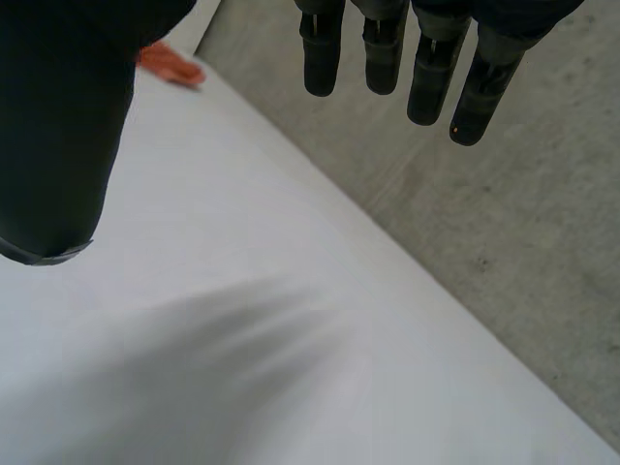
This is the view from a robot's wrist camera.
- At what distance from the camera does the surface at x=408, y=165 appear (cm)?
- 66.8 cm
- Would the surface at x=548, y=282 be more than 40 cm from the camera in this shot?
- yes
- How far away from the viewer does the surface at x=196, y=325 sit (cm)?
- 24.7 cm
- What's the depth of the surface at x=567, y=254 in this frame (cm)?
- 55.4 cm
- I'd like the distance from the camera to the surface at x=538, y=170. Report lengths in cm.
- 56.8 cm
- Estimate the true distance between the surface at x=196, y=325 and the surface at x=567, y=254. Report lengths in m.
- 0.549 m
